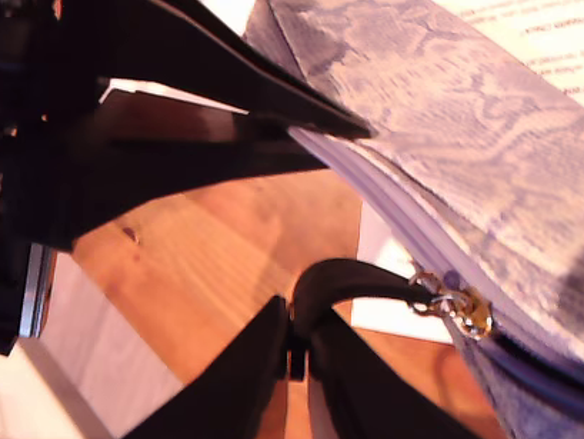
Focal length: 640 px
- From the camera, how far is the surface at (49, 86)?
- 0.159 m
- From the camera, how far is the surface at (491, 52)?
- 0.232 m
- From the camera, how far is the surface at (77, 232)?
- 0.169 m
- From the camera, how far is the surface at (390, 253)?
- 0.264 m
